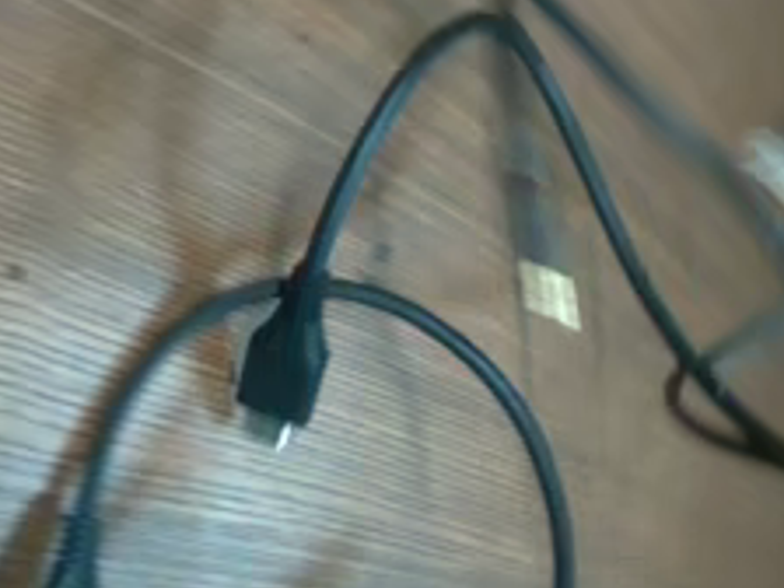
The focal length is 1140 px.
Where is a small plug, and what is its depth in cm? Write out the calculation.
Pixel: (288, 351)
Edges: (259, 436), (313, 276)
Size in pixels = sqrt((313 - 259)^2 + (436 - 276)^2) = 169 px
Real size ≈ 4.6 cm
Distance = focal length * real size / size in pixels = 1140 * 4.6 / 169 = 31.0 cm
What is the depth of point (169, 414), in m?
0.290
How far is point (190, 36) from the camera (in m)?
0.270
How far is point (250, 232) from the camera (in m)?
0.298
